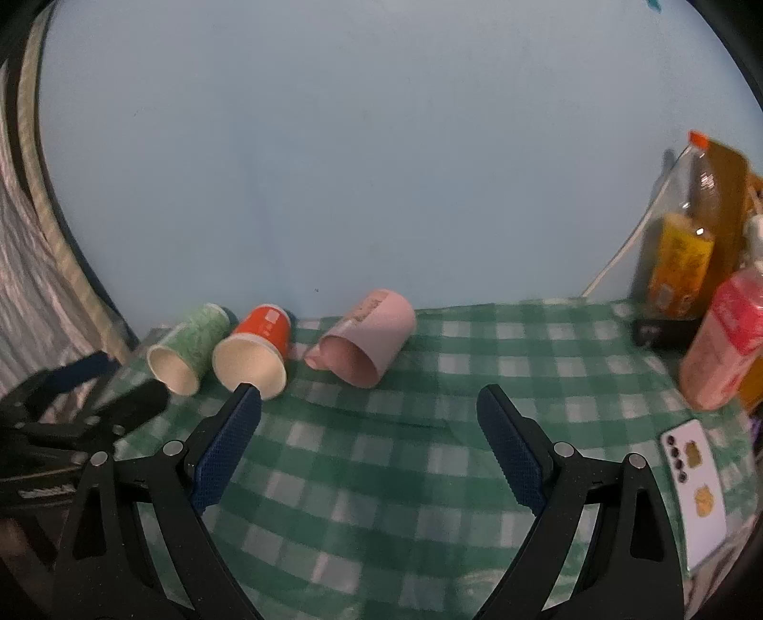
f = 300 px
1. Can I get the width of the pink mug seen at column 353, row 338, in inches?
I'd put it at 2.6 in.
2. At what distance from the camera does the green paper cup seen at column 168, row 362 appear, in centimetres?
Roughly 34.3 cm.
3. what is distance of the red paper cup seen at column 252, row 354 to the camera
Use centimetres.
Looks like 34.1 cm.
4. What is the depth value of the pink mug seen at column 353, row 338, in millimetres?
I'd say 275 mm.
